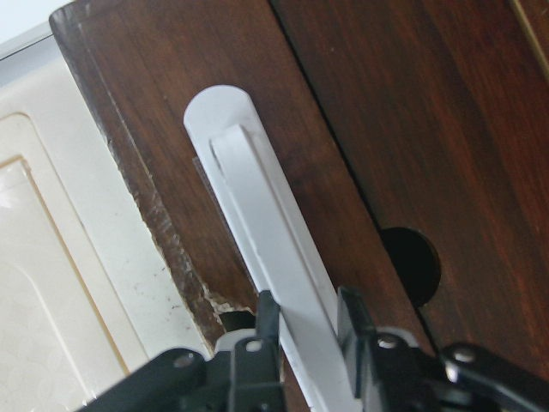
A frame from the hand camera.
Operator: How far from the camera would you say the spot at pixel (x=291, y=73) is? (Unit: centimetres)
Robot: about 17.6 centimeters
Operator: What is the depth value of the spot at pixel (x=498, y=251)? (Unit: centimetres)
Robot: about 17.9 centimeters
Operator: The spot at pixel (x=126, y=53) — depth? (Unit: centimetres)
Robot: about 17.5 centimeters
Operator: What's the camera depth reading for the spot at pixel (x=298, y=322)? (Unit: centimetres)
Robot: about 14.5 centimeters
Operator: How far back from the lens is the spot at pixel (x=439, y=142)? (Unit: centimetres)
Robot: about 17.8 centimeters
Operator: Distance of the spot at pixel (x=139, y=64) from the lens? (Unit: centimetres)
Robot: about 17.5 centimeters
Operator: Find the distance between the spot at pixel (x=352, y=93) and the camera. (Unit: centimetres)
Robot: about 17.7 centimeters
